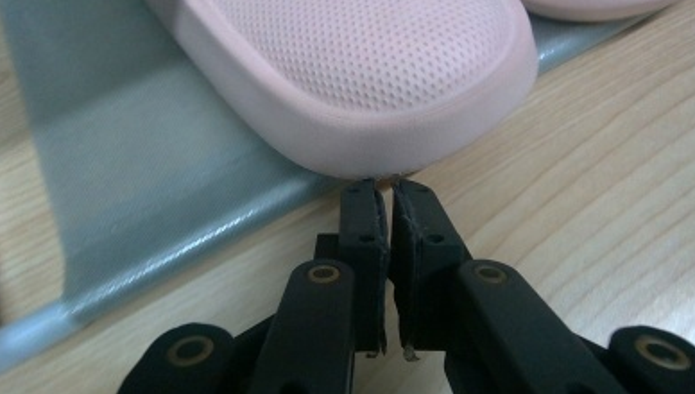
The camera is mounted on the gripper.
- estimated 3D distance, point (584, 131) to point (45, 101): 20.1 cm.
- nearer to lens (point (76, 140) / point (394, 382)): Point (394, 382).
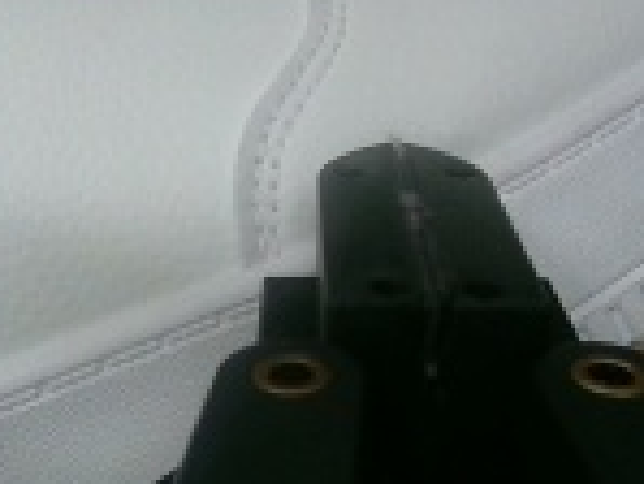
- estimated 3D distance, point (231, 313) to point (490, 244): 3.5 cm.
- nearer to lens (point (200, 313) / point (486, 347)): Point (486, 347).
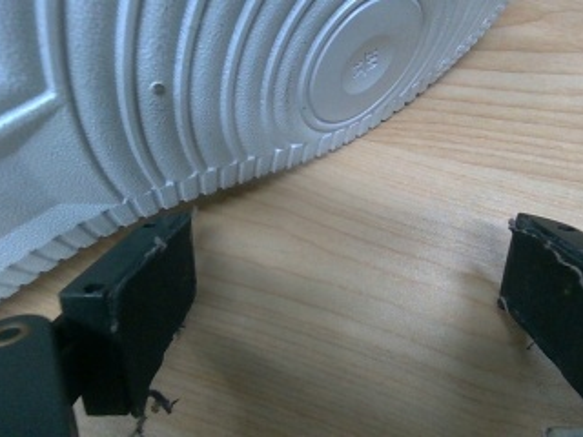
- estimated 3D distance, point (248, 108) to point (363, 208): 4.7 cm.
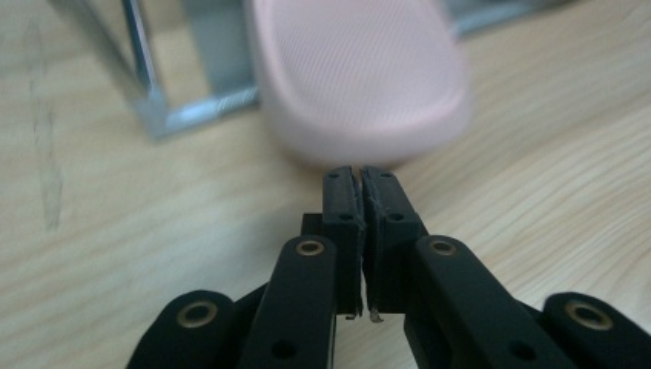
- estimated 3D distance, point (152, 126) to point (257, 113): 5.0 cm.
